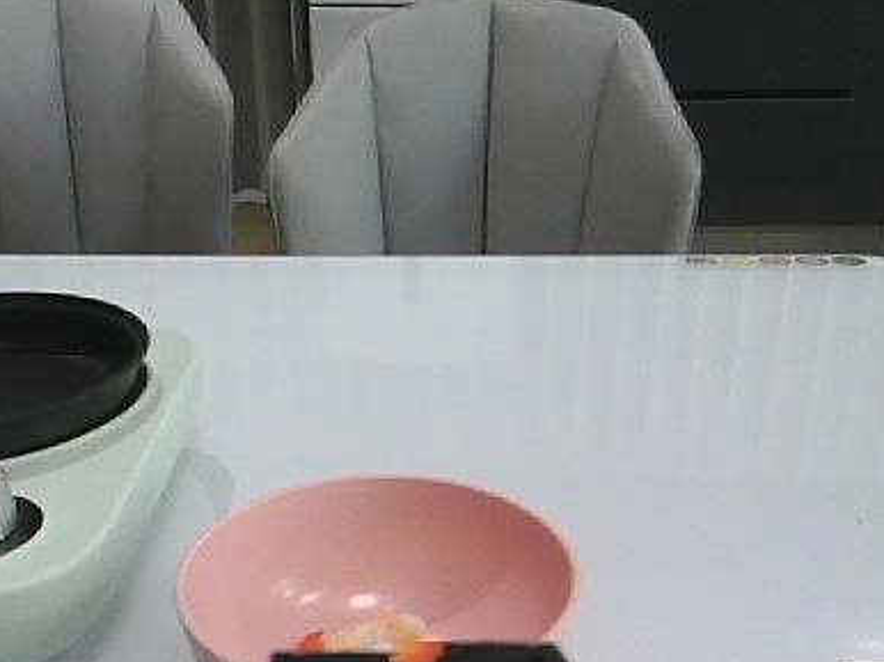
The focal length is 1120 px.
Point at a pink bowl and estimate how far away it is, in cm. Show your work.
Pixel: (321, 555)
Endpoints: (183, 622), (557, 531)
Size in the image = sqrt((557 - 183)^2 + (622 - 531)^2) = 385 px
Actual size ≈ 13.2 cm
Distance from the camera = focal length * actual size / size in the image = 1120 * 13.2 / 385 = 38.4 cm
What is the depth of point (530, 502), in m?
0.53
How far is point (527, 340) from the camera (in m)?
0.73
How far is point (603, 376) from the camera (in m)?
0.67
